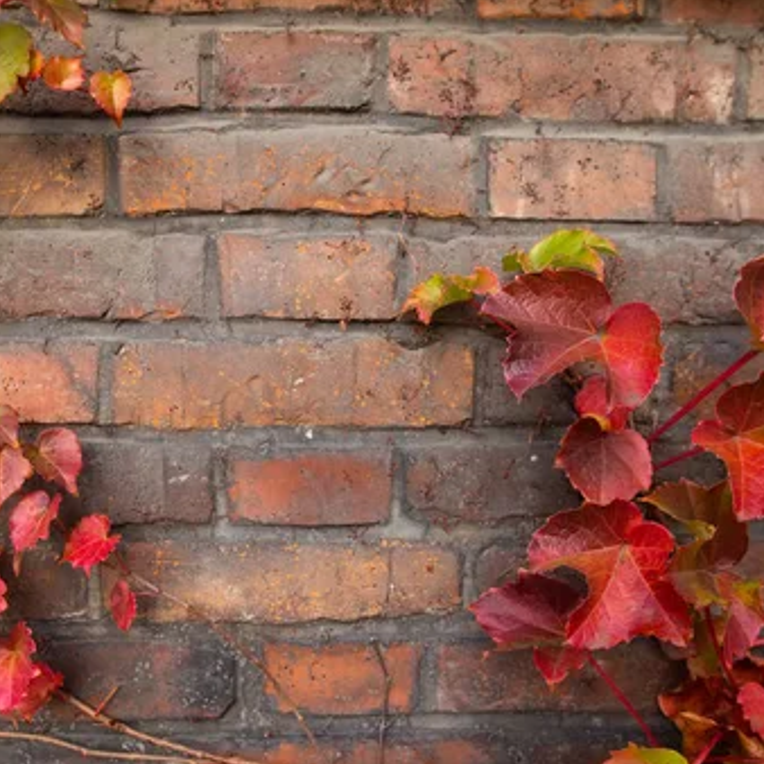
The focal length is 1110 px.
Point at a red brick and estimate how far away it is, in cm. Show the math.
Location: (290, 383)
Opposite edges: (118, 383), (471, 383)
Size in the image = 471 − 118 = 353 px
Physical size ≈ 24.2 cm
Distance = focal length × physical size ÷ size in the image = 1110 × 24.2 ÷ 353 = 76.1 cm
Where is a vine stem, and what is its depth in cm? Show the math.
Location: (704, 394)
Opposite edges: (647, 441), (758, 351)
Size in the image = √((758 − 647)² + (441 − 351)²) = 143 px
Physical size ≈ 9.3 cm
Distance = focal length × physical size ÷ size in the image = 1110 × 9.3 ÷ 143 = 72.2 cm
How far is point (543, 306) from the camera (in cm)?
67.7
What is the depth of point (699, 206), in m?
0.75
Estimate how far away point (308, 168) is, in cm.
74.5
